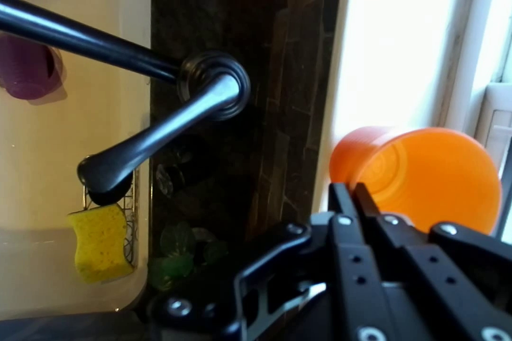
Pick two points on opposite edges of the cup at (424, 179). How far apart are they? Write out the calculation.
True size ≈ 8.6 cm
Edge pixels: (329, 177), (500, 181)
Size in the image = √((500 - 329)² + (181 - 177)²) = 171 px
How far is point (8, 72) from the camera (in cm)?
55.8
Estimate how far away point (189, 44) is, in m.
0.451
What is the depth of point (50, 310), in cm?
49.9
